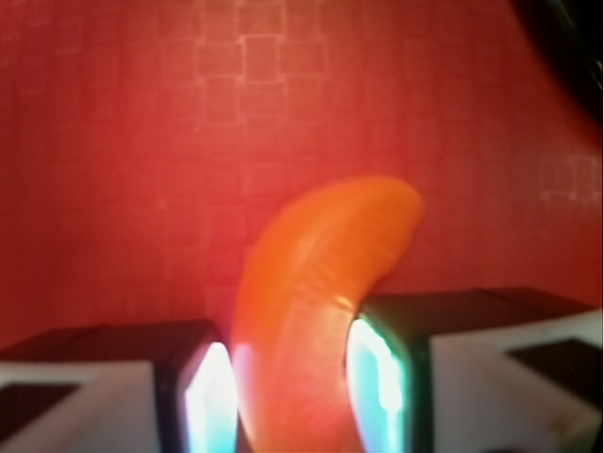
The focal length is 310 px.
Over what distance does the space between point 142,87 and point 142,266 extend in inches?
1.45

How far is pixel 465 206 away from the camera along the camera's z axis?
6.3cm

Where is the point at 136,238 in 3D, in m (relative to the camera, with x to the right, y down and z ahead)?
(-0.031, 0.001, 0.063)

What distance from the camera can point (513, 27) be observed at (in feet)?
0.199

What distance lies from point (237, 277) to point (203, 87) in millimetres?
39

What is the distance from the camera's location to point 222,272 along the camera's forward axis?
0.064 m

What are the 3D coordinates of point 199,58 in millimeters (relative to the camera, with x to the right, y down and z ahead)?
(-18, -35, 61)

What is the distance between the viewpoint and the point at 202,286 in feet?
0.210

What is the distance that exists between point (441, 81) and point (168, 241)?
0.212 ft

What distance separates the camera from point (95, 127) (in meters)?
0.062

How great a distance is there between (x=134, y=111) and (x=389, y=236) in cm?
5.7

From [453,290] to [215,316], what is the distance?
0.050m

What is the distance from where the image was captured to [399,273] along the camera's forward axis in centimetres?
6.3

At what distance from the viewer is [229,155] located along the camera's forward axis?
0.062 m

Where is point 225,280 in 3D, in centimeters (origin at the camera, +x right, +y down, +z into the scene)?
(-1.3, 1.0, 6.4)

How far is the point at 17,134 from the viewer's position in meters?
0.062

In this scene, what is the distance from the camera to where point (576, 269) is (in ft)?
0.208

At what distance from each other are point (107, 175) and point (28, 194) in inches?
0.74
